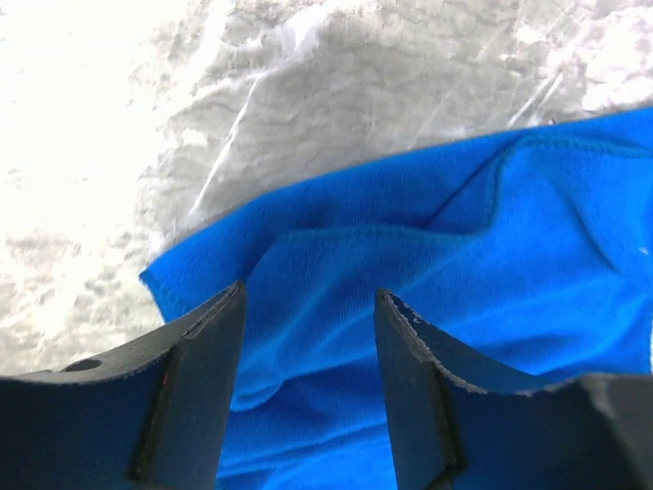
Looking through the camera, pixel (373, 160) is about 6.7 inches away.
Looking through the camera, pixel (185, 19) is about 5.2 inches away.
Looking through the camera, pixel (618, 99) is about 7.3 inches away.
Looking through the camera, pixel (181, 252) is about 6.3 inches away.
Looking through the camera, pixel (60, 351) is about 7.1 inches away.
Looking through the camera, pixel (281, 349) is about 7.0 inches away.
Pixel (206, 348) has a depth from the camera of 4.0 inches.
